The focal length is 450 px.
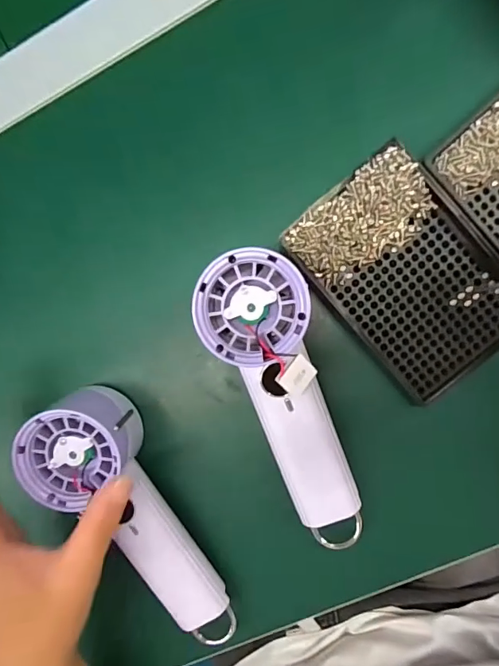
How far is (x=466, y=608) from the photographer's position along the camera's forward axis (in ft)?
1.189

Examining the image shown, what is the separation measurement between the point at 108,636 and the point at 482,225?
405mm

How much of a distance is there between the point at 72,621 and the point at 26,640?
0.081 ft

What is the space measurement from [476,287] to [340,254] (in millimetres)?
85

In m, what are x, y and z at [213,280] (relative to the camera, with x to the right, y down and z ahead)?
(-0.020, -0.026, 0.252)

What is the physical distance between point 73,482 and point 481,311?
10.69 inches

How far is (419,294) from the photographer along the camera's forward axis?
0.952 feet

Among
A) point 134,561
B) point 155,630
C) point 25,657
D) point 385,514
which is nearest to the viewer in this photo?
point 25,657

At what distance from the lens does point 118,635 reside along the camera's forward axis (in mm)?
344

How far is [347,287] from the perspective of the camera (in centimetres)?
29.3

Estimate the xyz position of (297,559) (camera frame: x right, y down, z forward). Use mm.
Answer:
(35, 168, 315)

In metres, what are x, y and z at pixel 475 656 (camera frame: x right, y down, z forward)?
(0.183, 0.263, 0.340)

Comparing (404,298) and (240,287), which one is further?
(404,298)

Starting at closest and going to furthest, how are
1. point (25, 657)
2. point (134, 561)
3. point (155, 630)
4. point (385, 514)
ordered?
point (25, 657) → point (134, 561) → point (385, 514) → point (155, 630)

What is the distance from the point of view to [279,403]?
10.60 inches

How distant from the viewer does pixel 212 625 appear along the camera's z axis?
285mm

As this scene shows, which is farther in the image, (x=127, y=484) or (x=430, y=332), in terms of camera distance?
(x=430, y=332)

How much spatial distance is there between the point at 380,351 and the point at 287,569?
0.170 meters

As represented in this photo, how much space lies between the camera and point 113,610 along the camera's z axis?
343 mm

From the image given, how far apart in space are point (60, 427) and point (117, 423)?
34mm

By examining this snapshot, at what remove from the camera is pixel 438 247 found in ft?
0.950

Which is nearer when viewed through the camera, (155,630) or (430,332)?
(430,332)

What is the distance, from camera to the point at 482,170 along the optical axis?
0.287 metres
